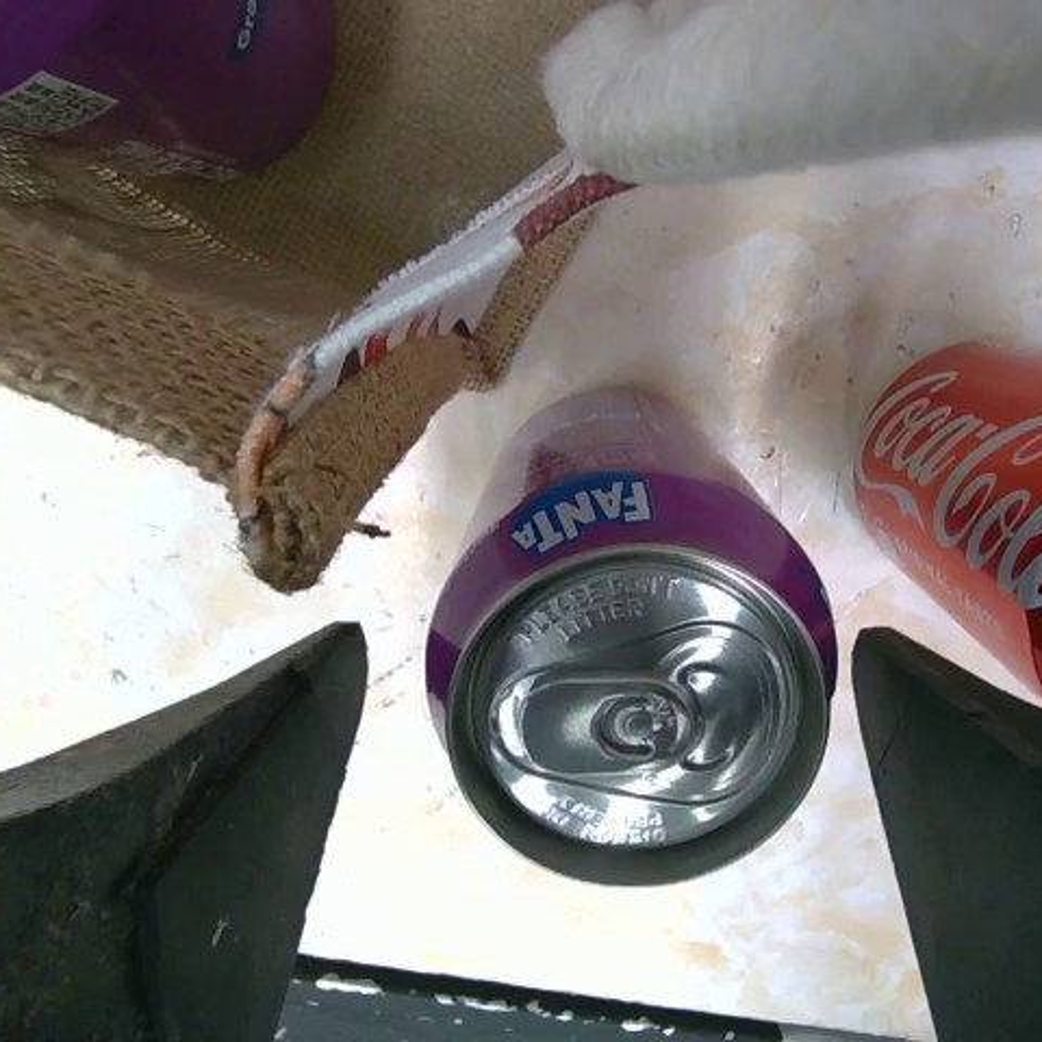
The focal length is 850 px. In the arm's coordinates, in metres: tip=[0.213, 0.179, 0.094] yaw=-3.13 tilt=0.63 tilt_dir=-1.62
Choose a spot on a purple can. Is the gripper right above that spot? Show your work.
Purple can: at (630, 650)
Going straight down, the gripper lands at: (612, 643)
Error right in the picture ≈ 0.001 m
Error up in the picture ≈ 0.011 m
Picture right, in the arm's axes = (cos(yaw), sin(yaw)) = (cos(-3.13), sin(-3.13)) = (-1.000, -0.012)
Picture up, in the arm's axes = (-sin(yaw), cos(yaw)) = (0.012, -1.000)
Move = error right × picture right + error up × picture up = 0.001 × (-1.000, -0.012) + 0.011 × (0.012, -1.000) = (-0.001, -0.011) m
Goal = tip + move = (0.213, 0.179) + (-0.001, -0.011) = (0.212, 0.168) m
Length of the move = √((-0.001)² + (-0.011)²) = 0.011 m
Lined up (within 0.02 m)? 0.011 < 0.02, so yes
